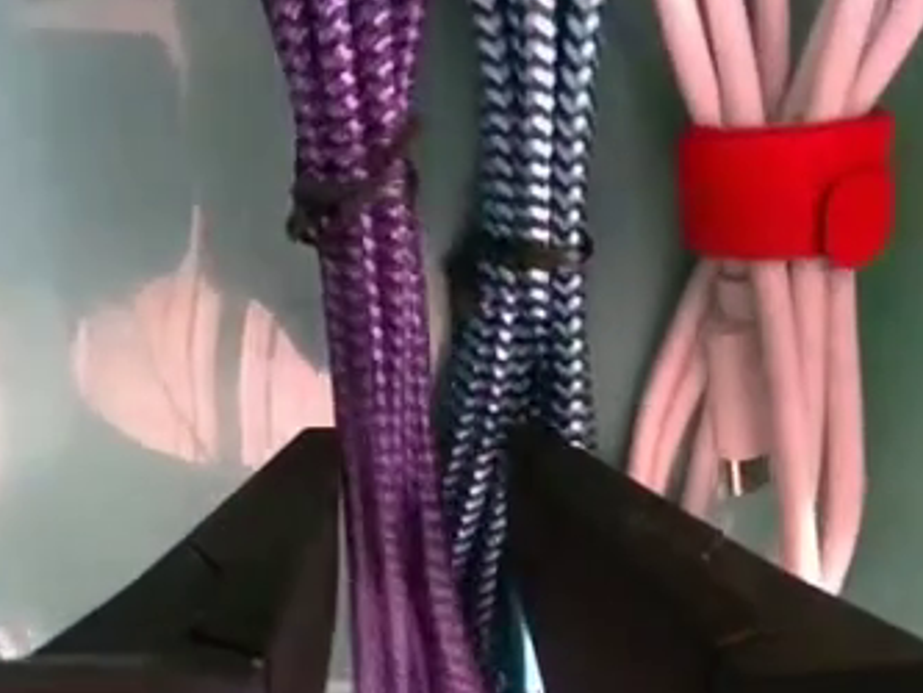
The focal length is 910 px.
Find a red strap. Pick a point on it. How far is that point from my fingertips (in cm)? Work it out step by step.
Where the fingertips would meet: at (445, 478), depth ≈ 10.9 cm
Red strap: at (788, 187), depth ≈ 8.7 cm
Ahead = object depth − fingertip depth = 8.7 − 10.9 = -2.2 cm
Right of the fingertips ≈ 3.1 cm
Down from the fingertips ≈ -3.2 cm
Total distance = √(ahead² + right² + down²) = √((-2.2)² + 3.1² + (-3.2)²) = 5.0 cm
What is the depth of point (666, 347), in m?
0.11
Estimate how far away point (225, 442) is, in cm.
13.3
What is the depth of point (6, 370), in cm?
12.8
